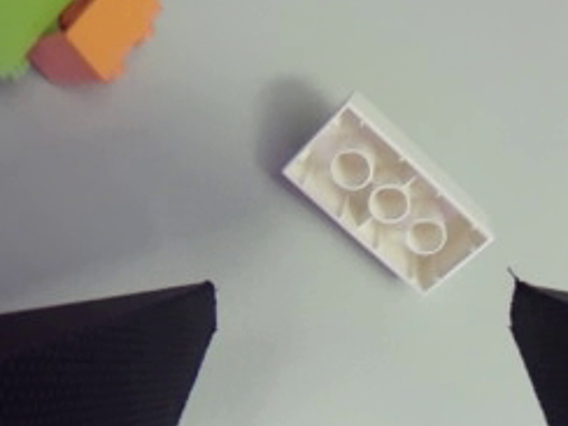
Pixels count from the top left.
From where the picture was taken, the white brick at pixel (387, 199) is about 170 mm away.
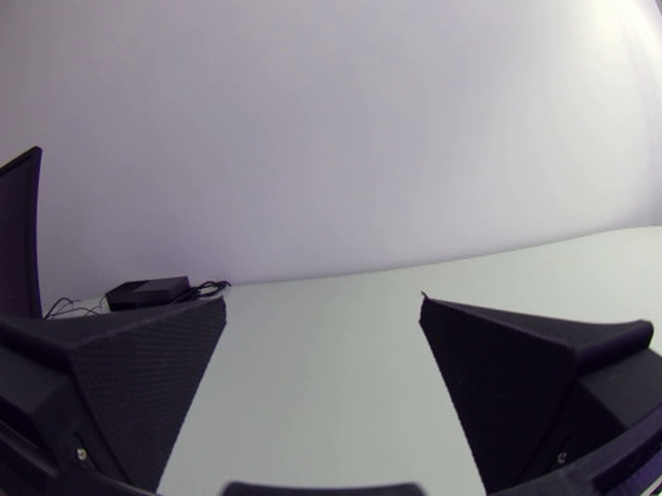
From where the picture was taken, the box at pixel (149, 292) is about 685 mm away.
